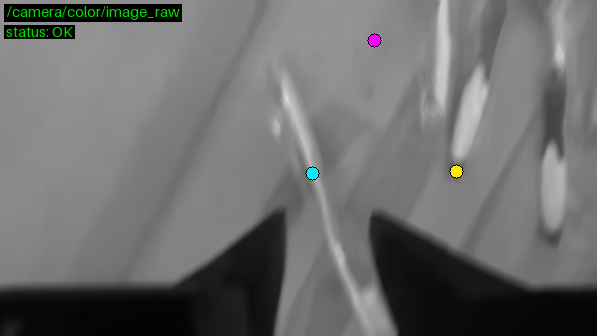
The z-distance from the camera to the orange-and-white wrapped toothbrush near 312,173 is 7.4 inches.
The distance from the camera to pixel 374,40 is 7.3 inches.
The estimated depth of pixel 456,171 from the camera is 7.8 inches.
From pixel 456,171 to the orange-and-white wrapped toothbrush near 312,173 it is 3.7 inches.
